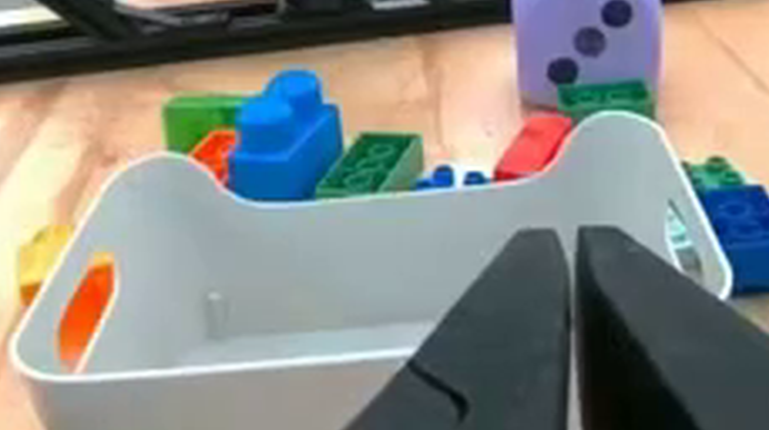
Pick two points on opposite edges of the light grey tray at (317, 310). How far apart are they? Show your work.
True size ≈ 21.4 cm
Edges: (31, 398), (661, 128)
Size in the image = √((661 - 31)² + (398 - 128)²) = 685 px
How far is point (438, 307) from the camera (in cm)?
41.6
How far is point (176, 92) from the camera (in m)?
0.69
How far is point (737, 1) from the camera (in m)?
0.76
